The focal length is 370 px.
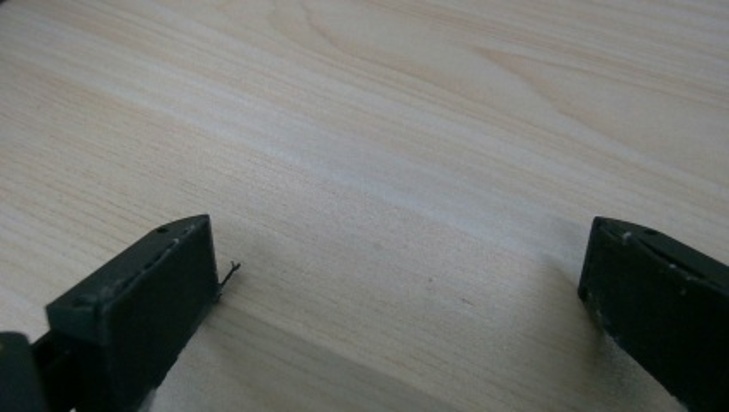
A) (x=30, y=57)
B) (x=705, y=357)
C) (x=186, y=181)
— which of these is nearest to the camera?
(x=705, y=357)

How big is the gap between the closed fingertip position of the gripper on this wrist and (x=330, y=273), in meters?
0.024

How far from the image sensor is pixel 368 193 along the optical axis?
10.8 centimetres

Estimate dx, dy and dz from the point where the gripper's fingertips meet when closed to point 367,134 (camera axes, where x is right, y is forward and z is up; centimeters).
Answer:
(-0.8, 0.4, 3.1)

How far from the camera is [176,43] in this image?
13.5 centimetres

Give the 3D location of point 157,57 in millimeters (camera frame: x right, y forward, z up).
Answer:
(-74, 133, 54)

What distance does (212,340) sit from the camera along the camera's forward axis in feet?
0.300

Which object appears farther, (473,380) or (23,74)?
(23,74)

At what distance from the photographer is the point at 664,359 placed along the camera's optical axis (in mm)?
66

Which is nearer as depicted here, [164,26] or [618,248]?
[618,248]

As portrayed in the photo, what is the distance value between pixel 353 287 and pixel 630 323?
0.060 meters

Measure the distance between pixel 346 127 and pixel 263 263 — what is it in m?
0.049

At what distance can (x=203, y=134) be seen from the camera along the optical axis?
118 millimetres

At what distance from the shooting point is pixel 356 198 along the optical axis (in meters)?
0.107

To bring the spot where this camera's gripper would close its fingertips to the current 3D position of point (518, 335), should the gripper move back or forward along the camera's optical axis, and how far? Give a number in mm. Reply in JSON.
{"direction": "back", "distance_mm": 21}

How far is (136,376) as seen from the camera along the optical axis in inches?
2.39

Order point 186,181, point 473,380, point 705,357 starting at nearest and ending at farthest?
point 705,357 < point 473,380 < point 186,181

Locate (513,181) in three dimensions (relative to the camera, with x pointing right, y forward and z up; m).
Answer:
(0.044, 0.109, 0.008)

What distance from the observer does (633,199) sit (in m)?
0.106

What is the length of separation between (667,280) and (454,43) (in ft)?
0.331

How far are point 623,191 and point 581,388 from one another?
0.057 m

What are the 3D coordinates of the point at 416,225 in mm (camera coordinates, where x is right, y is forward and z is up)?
(15, 104, -5)

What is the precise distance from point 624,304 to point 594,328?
22 millimetres

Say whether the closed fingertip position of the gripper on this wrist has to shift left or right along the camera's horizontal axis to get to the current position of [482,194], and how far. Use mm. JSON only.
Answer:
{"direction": "right", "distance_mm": 25}

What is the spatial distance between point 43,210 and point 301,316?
0.083 m

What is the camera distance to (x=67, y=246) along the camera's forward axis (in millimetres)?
102

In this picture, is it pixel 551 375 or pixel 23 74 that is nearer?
pixel 551 375
